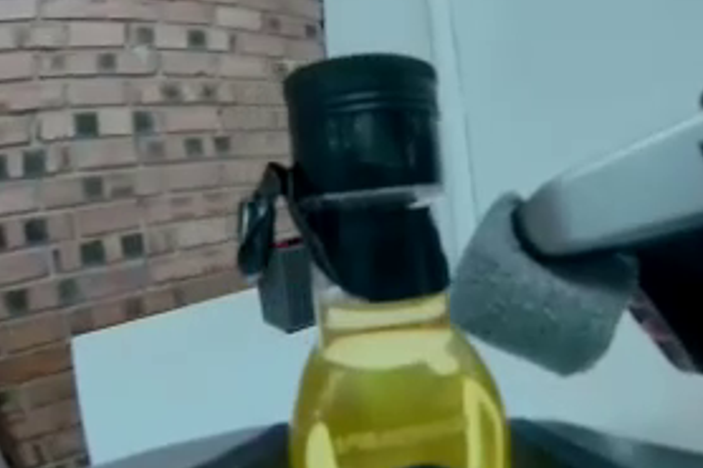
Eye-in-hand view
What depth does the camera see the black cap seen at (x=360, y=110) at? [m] 0.070
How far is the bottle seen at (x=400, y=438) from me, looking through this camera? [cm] 7.3
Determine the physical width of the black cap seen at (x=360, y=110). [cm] 3.0
